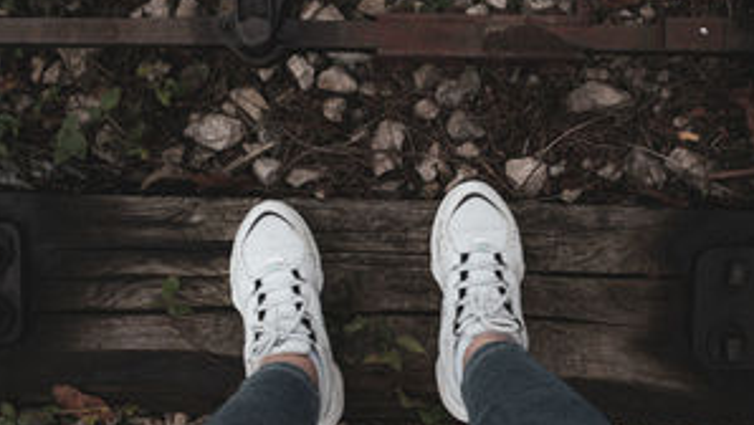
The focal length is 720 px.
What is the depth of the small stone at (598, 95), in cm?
238.3
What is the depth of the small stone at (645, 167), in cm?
236.5
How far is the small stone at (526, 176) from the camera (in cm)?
237.5
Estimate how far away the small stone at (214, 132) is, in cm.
239.6
